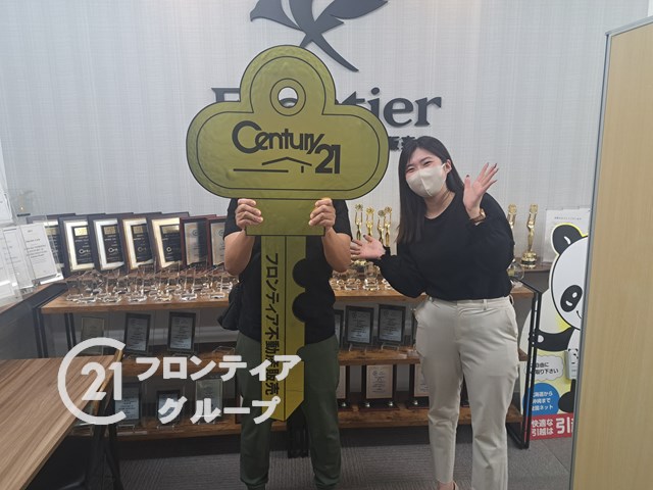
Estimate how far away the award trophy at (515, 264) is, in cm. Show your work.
Edges: (511, 204), (514, 284)
Actual size ≈ 47.6 cm
Size in pixels = √((514 - 511)² + (284 - 204)²) = 80 px
Focal length ≈ 450 px
Depth = focal length × actual size / size in pixels = 450 × 47.6 / 80 = 267.8 cm
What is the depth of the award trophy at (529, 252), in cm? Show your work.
Edges: (530, 205), (530, 268)
Actual size ≈ 37.3 cm
Size in pixels = 268 - 205 = 63 px
Depth = focal length × actual size / size in pixels = 450 × 37.3 / 63 = 266.4 cm
